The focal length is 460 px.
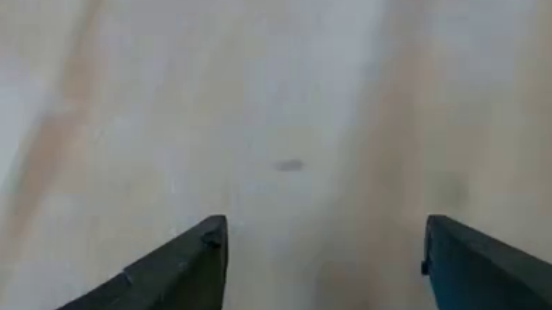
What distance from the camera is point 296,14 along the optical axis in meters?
0.14

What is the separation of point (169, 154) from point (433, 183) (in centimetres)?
7.4

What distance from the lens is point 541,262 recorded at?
78 millimetres

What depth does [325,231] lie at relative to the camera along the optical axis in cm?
12.2

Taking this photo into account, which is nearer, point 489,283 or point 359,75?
point 489,283

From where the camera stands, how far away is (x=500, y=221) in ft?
0.39

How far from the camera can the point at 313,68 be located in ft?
0.44

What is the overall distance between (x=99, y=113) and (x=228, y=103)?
38 mm

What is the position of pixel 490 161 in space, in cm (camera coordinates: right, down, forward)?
(5.9, 0.2, 12.3)

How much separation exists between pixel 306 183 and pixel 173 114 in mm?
43

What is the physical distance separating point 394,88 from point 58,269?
0.348ft

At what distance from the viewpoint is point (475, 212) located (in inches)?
4.74

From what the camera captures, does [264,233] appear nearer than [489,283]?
No

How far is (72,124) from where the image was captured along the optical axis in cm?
13.4

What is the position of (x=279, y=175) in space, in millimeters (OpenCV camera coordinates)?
(1, 6, 127)

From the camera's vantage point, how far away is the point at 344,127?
128 millimetres

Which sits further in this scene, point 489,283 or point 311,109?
point 311,109

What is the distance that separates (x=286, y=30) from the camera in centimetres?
13.6

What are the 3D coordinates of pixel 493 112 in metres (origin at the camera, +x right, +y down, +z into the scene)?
(0.061, -0.012, 0.126)

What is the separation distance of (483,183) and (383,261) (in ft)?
0.11

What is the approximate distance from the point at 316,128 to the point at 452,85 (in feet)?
0.14
